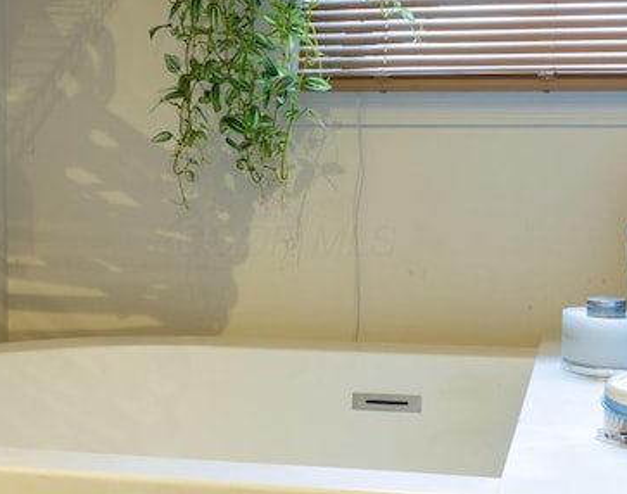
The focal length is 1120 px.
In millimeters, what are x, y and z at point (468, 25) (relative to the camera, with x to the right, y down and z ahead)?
(285, -407, 2056)

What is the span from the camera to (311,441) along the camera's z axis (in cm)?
195

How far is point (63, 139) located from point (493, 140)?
34.0 inches

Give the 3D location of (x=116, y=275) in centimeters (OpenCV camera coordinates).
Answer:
(-40, 6, 225)

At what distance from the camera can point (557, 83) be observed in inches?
78.6

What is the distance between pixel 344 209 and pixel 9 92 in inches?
29.2

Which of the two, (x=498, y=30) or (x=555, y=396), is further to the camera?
(x=498, y=30)

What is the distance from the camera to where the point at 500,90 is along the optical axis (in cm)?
204

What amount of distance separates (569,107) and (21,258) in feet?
3.71

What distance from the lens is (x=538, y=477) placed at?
1.09 meters

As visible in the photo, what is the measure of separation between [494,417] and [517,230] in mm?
374

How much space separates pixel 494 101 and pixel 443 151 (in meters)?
0.13

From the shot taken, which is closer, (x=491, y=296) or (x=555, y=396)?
(x=555, y=396)

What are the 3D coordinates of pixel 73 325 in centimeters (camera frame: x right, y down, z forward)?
(-49, 16, 228)

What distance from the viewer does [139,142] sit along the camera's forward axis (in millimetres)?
2229

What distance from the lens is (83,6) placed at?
2238mm

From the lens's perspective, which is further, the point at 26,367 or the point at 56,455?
the point at 26,367

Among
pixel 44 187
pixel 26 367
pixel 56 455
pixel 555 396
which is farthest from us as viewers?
pixel 44 187

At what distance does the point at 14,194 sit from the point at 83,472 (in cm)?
126

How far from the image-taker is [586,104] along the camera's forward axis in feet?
6.64

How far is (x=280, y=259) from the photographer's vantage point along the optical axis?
2.18 meters

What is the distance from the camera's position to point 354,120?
2122 millimetres

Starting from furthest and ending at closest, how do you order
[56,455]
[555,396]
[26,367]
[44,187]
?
[44,187]
[26,367]
[555,396]
[56,455]
